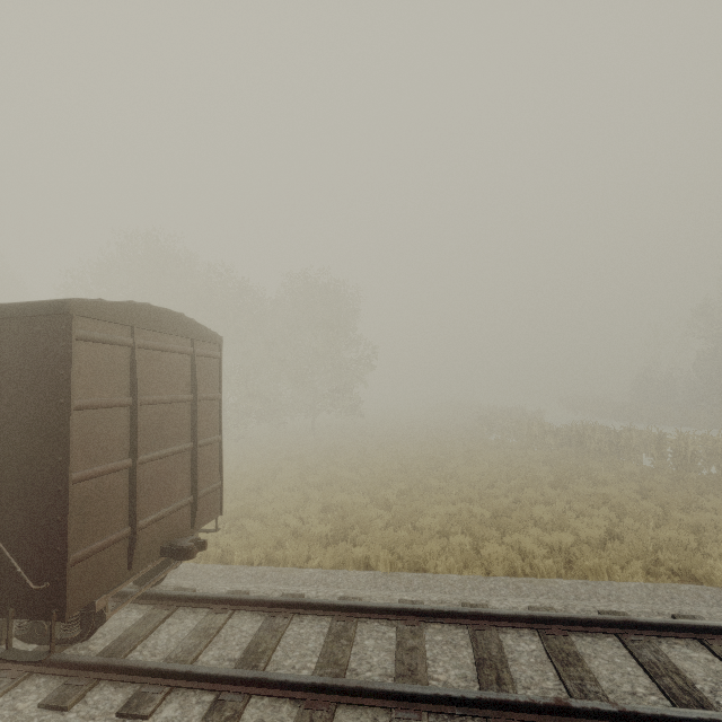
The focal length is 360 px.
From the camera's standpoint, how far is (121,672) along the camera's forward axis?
464cm

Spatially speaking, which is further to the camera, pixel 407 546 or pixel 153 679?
pixel 407 546

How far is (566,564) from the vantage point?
26.9 ft

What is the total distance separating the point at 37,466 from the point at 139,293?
1065 inches

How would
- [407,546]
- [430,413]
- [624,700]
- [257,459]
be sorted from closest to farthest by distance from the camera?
[624,700], [407,546], [257,459], [430,413]

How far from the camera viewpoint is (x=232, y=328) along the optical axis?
2670 cm

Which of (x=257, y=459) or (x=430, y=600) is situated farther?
(x=257, y=459)

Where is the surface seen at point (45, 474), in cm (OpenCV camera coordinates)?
(-367, 132, 420)

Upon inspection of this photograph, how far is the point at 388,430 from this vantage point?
103ft

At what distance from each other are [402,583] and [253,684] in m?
3.37

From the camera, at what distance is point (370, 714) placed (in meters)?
4.05

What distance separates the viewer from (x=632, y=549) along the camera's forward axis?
26.5 feet

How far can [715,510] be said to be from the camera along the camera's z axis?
10633 mm

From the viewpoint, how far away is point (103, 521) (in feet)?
15.2

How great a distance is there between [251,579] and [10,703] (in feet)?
11.8

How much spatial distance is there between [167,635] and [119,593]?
5.15ft

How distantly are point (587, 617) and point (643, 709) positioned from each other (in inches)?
59.3

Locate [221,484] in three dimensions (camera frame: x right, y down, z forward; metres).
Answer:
(-2.85, 2.52, 7.38)

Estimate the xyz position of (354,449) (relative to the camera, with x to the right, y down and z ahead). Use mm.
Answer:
(-390, 5569, 22703)

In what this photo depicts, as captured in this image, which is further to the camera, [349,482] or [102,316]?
[349,482]

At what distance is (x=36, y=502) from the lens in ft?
13.8

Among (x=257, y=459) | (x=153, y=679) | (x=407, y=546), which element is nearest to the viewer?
(x=153, y=679)

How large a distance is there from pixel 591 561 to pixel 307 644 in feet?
19.4
